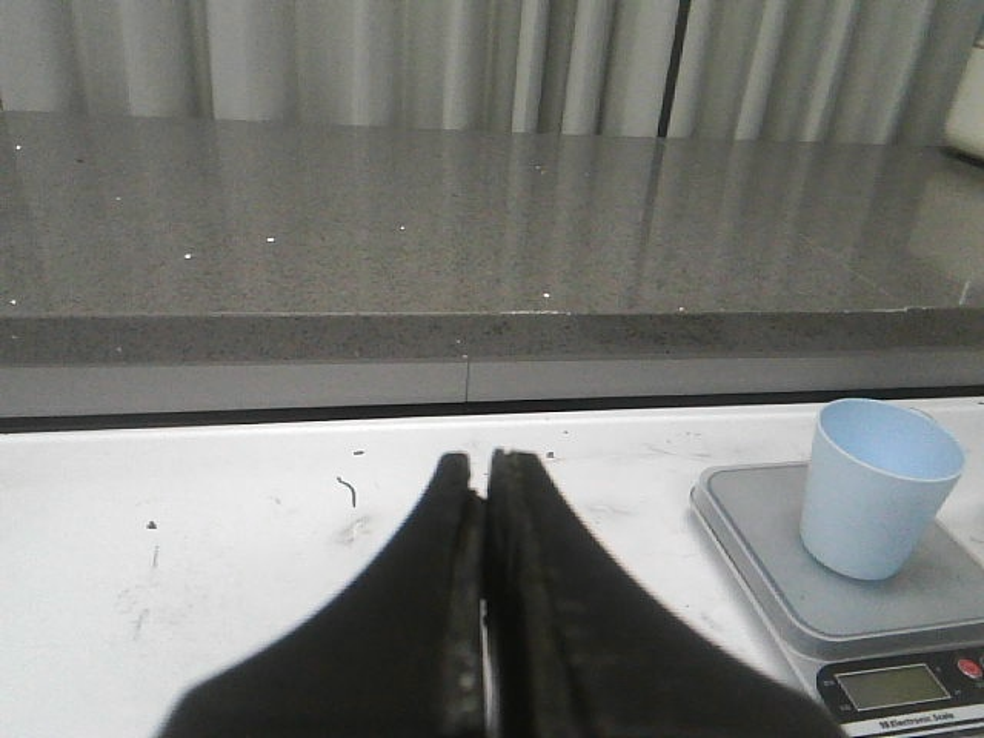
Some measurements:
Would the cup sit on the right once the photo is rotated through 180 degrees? no
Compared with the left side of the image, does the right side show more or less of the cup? more
